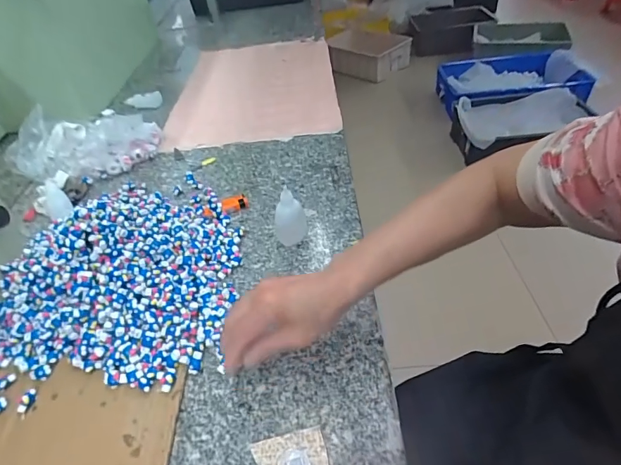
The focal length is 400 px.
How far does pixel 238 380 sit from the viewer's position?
410 mm

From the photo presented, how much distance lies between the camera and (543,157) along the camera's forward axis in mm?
327

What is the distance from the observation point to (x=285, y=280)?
0.373m

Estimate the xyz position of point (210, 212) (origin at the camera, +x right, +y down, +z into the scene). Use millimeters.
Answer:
(-148, -30, 584)

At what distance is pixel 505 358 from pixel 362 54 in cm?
242.4

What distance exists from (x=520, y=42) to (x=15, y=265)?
8.596 ft

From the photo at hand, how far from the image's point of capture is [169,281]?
481mm

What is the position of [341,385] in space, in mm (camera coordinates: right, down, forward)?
(29, 150, 400)

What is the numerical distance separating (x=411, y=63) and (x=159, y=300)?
100.47 inches

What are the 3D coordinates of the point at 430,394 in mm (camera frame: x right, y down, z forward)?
(141, 191, 489)

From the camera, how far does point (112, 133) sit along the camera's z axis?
72.3cm

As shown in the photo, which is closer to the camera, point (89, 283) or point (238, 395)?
point (238, 395)

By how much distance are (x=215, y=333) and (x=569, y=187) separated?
35.5 cm

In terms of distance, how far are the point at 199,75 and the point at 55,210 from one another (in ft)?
1.996

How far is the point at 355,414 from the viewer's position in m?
0.378

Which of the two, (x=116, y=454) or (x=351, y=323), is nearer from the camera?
(x=116, y=454)

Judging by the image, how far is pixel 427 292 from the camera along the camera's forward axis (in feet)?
2.083

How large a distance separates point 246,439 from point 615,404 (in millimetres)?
282

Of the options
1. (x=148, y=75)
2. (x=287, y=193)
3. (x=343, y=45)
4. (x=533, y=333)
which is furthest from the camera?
(x=343, y=45)

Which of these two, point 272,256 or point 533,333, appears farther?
point 533,333

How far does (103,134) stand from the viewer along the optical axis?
0.677 metres

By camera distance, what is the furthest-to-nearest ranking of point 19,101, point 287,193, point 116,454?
point 19,101
point 287,193
point 116,454

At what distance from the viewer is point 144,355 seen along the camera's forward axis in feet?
1.375
